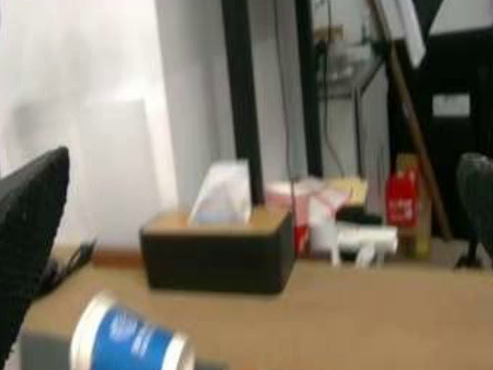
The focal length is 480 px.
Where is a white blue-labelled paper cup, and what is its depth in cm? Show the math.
Pixel: (124, 354)
Edges: (71, 342), (193, 366)
Size in pixels = √((193 − 71)² + (366 − 342)²) = 124 px
Real size ≈ 13.5 cm
Depth = focal length × real size / size in pixels = 480 × 13.5 / 124 = 52.3 cm
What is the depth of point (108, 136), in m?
0.823
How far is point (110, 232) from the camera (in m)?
0.872
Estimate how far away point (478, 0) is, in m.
2.294
